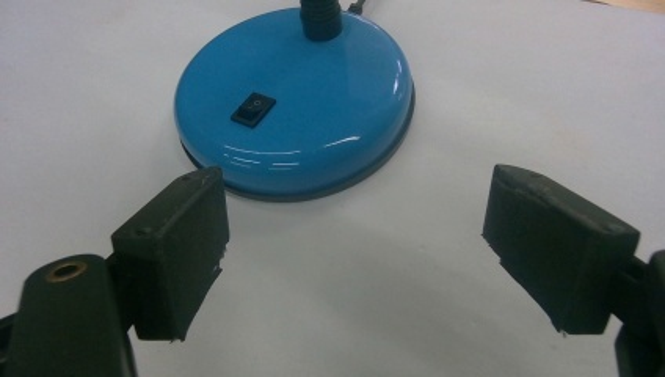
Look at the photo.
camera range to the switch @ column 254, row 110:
17.5 centimetres
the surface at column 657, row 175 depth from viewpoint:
16.9 centimetres
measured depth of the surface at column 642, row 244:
15.2 centimetres
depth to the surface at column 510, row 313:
14.1 centimetres
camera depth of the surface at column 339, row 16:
20.0 centimetres
